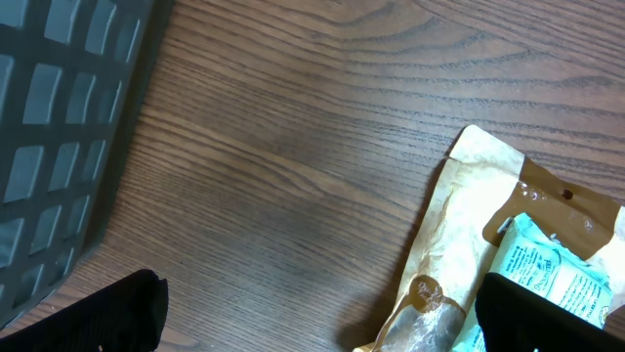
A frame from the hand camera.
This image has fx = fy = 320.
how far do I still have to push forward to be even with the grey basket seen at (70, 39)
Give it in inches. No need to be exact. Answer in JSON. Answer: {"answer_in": 3}
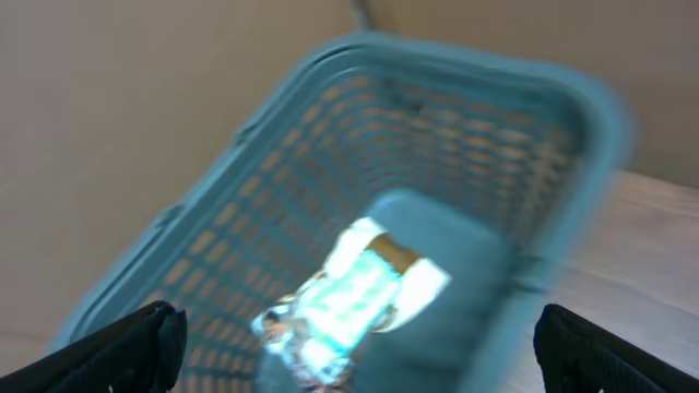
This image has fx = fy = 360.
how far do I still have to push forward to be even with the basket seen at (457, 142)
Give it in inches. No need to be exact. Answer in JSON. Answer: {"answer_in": 12}
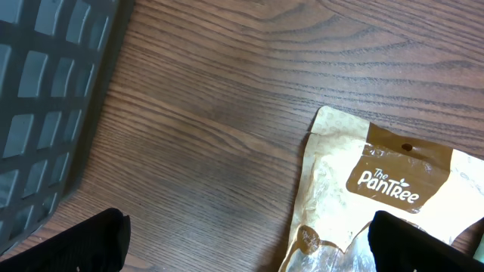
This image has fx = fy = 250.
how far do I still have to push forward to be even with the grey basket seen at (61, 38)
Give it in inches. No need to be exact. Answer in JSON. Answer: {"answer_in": 3}
